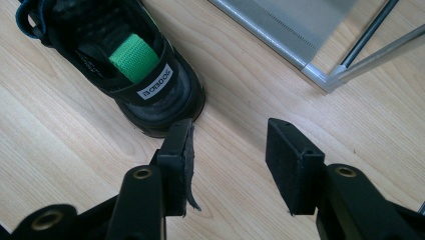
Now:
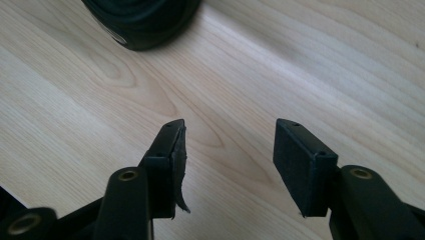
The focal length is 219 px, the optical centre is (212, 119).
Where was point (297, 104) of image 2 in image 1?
[270, 189]
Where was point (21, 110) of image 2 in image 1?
[45, 174]
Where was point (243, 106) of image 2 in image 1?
[229, 187]
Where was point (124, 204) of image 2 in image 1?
on the gripper
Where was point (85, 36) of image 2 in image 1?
[109, 117]
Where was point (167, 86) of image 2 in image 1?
hidden
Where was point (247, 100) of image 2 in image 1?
[233, 182]
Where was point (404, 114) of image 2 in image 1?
hidden
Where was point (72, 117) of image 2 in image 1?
[90, 184]
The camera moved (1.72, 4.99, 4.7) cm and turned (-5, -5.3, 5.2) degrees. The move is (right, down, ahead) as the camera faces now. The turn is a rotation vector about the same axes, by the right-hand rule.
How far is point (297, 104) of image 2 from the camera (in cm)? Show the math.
Same point in image 1: (270, 189)
Lens distortion: small
With the camera's turn undone = (270, 189) rotated by (5, 5.3, -5.2) degrees = (296, 164)
Shift in y = 164 − 104 = 60 px
Pixels from centre = 164 − 119 = 45 px
Depth = (focal length × move down − pixels from centre × move ahead) / shift = (219 × 4.99 − 45 × 4.7) / 60 = (1092.81 − 211.5) / 60 = 881.31 / 60 = 14.7 cm
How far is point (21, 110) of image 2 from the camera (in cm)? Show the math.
Same point in image 1: (45, 174)
Lens distortion: small
With the camera's turn undone = (45, 174) rotated by (5, 5.3, -5.2) degrees = (82, 164)
Shift in x = 82 − 21 = 61 px
Pixels from centre = 82 − 212 = -130 px
Depth = (focal length × move right − pixels from centre × move ahead) / shift = (219 × 1.72 − (-130) × 4.7) / 61 = (376.68 − (-611)) / 61 = 987.68 / 61 = 16.2 cm
